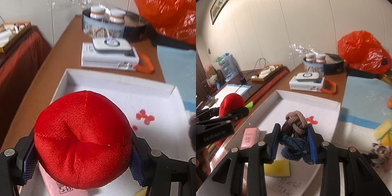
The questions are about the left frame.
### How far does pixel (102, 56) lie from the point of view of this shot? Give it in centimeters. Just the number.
34.6

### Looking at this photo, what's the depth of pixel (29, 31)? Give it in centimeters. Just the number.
66.7

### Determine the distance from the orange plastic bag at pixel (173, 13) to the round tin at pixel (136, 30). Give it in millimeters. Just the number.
162

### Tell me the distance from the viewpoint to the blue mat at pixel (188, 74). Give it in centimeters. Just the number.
41.7

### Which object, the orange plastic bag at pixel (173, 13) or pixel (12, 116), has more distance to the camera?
pixel (12, 116)

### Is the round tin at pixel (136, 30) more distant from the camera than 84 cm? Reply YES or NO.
NO

